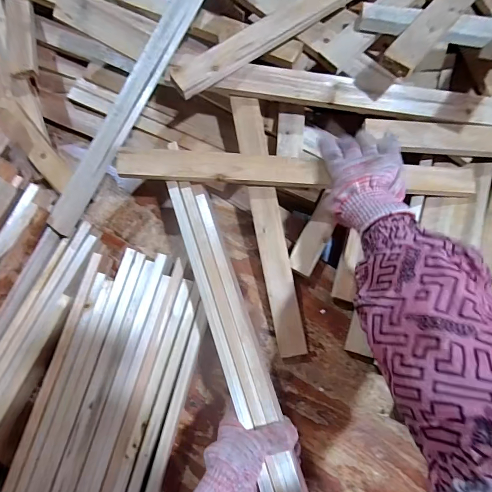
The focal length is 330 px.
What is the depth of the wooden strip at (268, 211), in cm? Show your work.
Opposite edges: (245, 98), (296, 356)
True size: about 38.7 cm
Apparent size = sqrt((296 - 245)^2 + (356 - 98)^2) = 263 px
Distance from the camera = focal length * true size / apparent size = 330 * 38.7 / 263 = 48.6 cm
